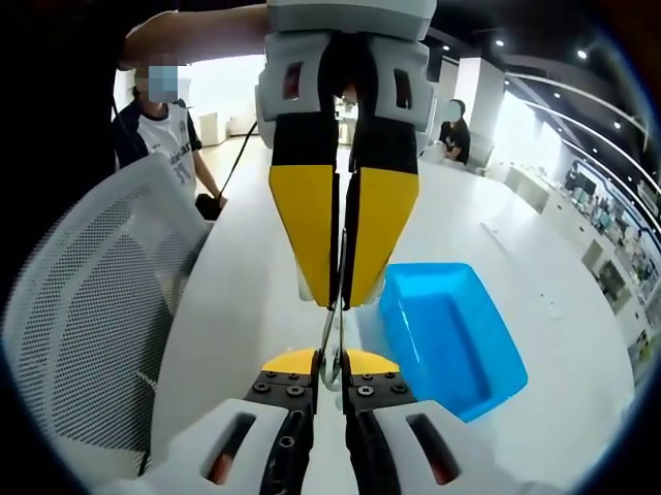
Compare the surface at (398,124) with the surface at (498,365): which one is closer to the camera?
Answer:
The surface at (398,124).
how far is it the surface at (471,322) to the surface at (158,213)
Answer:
41.9 centimeters.
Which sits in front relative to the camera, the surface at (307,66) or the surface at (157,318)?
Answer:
The surface at (307,66).
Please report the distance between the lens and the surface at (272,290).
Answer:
24.2 centimeters.
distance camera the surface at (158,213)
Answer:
22.2 centimeters.
